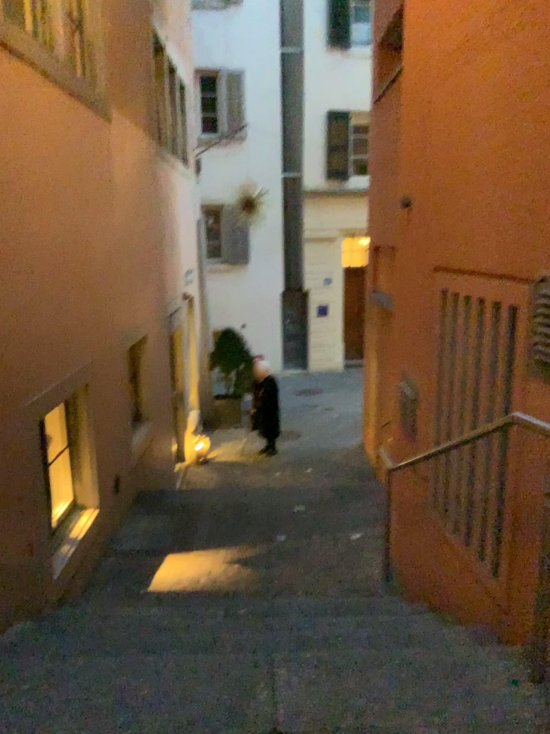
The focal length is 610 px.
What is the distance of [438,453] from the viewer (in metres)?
3.05

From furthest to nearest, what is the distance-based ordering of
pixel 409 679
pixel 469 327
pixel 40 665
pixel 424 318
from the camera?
pixel 424 318
pixel 469 327
pixel 40 665
pixel 409 679

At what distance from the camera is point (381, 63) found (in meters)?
4.03

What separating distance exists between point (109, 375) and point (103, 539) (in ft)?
4.20

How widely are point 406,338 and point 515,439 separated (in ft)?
4.39

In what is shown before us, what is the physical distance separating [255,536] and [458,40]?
3.61 m

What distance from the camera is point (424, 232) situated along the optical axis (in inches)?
124

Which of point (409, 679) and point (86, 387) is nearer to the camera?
point (409, 679)

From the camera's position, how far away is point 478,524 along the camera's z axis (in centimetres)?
259

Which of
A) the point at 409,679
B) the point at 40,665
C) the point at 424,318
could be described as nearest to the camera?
the point at 409,679

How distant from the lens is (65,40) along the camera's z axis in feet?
13.1

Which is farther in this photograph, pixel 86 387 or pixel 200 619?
pixel 86 387

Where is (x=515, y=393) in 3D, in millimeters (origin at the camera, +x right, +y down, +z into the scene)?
(893, 125, 2254)

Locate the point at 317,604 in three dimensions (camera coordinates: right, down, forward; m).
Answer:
(0.22, 1.23, 3.05)

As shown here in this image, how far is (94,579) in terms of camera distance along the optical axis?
3891mm

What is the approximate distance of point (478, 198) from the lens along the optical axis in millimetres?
2490

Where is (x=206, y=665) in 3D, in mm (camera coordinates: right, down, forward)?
(-240, 1086, 2168)

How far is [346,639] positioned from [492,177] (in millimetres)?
1910

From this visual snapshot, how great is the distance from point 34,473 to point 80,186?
2.03 metres

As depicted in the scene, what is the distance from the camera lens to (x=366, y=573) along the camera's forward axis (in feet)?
13.2

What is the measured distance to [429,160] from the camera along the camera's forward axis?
3002 mm

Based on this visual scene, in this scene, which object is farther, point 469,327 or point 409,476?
point 409,476

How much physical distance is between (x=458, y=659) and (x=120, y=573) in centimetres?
251
